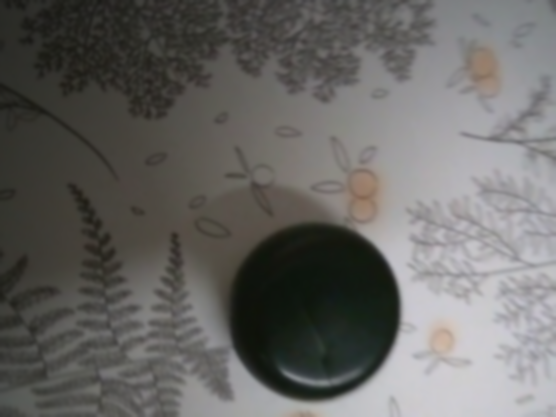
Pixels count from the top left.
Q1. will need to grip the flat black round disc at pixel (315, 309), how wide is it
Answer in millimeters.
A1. 47 millimeters.

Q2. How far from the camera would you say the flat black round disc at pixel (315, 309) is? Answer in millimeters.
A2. 133 millimeters.

